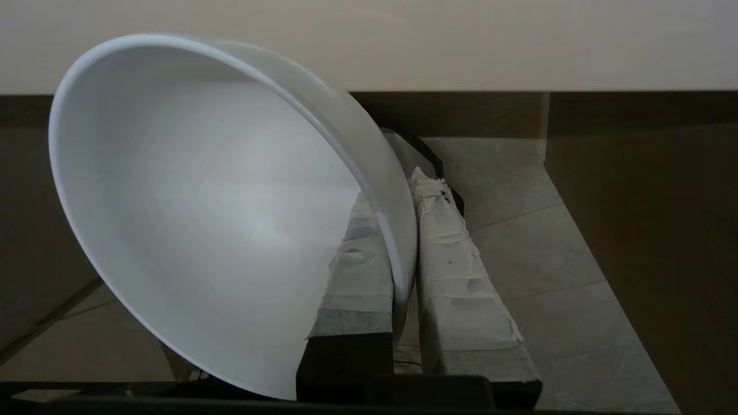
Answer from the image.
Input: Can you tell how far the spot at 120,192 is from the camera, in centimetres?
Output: About 14.9 centimetres.
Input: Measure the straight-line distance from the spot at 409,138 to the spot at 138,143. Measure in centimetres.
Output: The distance is about 78.3 centimetres.
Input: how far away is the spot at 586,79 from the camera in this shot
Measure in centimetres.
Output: Estimated at 16.4 centimetres.
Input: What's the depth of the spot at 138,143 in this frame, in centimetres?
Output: About 14.4 centimetres from the camera.
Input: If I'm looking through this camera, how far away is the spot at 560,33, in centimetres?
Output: The depth is 15.7 centimetres.
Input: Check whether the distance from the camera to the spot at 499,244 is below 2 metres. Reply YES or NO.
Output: YES
